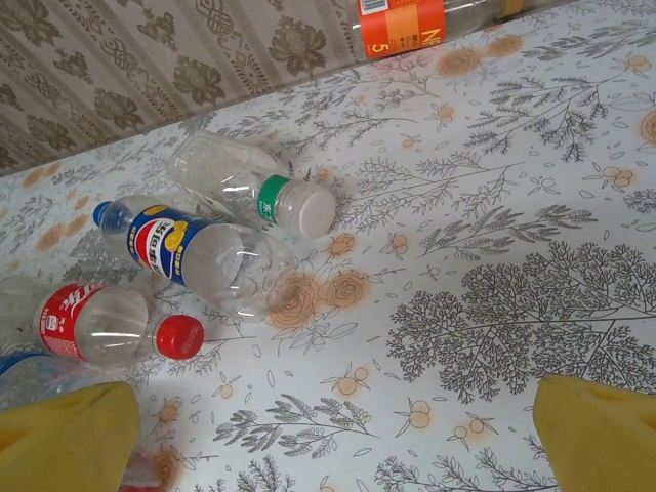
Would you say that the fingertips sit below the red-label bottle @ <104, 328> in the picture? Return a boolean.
True.
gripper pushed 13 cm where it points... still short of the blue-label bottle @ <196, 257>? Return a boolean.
true
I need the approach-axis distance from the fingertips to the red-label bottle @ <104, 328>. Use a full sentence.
The gripper's remaining advance to be level with the red-label bottle @ <104, 328> is 16.6 cm.
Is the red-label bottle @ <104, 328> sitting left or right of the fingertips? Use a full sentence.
For alignment with the red-label bottle @ <104, 328>, the direction of travel is left.
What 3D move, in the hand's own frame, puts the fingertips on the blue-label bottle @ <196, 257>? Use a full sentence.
The gripper should go 9.2 cm left, 5.1 cm down and 17.5 cm forward.
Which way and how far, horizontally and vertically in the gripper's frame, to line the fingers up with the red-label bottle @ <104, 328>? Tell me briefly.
Move the gripper 16.4 cm left and 10.4 cm down.
